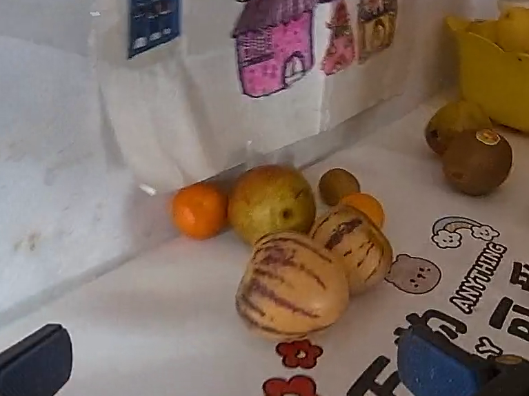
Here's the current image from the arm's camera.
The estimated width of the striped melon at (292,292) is 49mm.
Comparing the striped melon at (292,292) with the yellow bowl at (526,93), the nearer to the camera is the striped melon.
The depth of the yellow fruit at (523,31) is 417mm.
